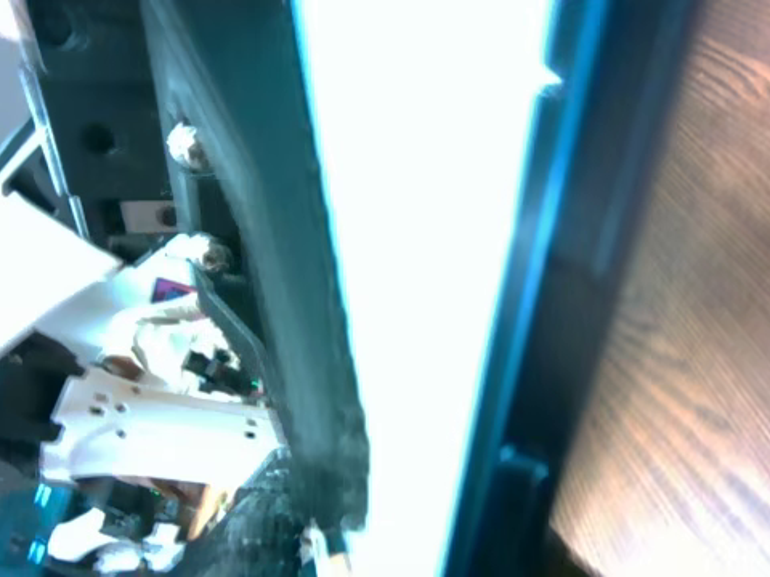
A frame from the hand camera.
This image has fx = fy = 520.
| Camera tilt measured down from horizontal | 18° |
